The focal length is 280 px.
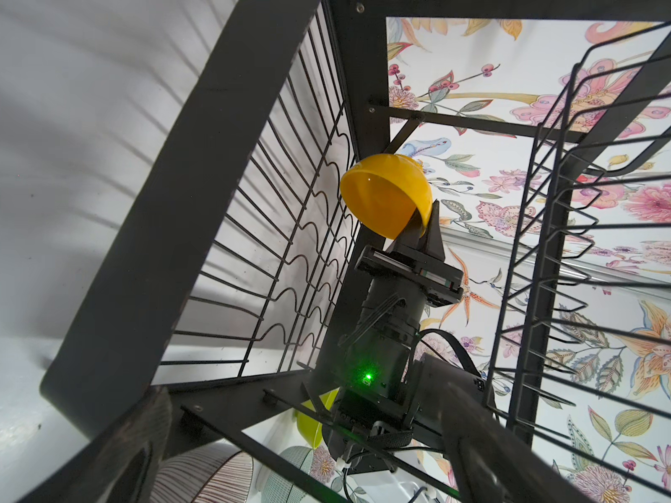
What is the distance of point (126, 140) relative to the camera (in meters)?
0.124

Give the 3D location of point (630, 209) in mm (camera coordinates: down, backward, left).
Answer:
(-69, -549, -509)

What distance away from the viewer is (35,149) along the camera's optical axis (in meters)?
0.094

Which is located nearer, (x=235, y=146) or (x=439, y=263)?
(x=235, y=146)

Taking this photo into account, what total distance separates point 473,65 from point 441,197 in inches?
14.70

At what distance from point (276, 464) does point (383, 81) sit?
10.88 inches

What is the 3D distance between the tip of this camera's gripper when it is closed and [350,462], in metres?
0.222

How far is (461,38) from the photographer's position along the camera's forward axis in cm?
34.5

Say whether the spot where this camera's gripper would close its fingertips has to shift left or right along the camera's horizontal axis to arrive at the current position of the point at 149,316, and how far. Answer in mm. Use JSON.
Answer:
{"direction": "left", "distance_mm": 55}

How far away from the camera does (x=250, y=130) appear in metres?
0.110

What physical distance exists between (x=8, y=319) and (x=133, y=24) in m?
0.127

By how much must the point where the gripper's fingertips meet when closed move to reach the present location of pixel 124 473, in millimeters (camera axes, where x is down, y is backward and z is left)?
(7, 23, 46)

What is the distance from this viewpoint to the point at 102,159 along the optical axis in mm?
116

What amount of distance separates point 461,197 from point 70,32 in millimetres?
718

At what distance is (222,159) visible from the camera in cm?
10.9

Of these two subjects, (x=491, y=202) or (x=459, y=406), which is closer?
(x=459, y=406)

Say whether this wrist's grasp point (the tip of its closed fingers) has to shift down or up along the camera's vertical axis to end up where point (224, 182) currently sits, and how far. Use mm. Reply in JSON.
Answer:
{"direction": "up", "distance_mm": 74}

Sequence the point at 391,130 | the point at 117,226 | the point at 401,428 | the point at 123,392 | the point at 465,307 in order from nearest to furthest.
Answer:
the point at 123,392 → the point at 117,226 → the point at 401,428 → the point at 391,130 → the point at 465,307

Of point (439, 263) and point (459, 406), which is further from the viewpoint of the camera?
point (439, 263)

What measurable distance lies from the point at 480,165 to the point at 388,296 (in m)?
0.407

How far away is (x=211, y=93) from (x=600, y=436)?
1004mm

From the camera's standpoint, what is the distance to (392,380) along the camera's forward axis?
269 millimetres

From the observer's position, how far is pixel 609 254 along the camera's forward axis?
2.336 feet

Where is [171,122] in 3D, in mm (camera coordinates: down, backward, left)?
(-65, -142, 89)

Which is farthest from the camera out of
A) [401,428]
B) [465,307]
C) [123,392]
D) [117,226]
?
[465,307]

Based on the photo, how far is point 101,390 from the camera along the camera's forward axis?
0.092 meters

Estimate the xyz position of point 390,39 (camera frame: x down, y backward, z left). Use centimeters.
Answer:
(-25.2, -36.3, -6.8)
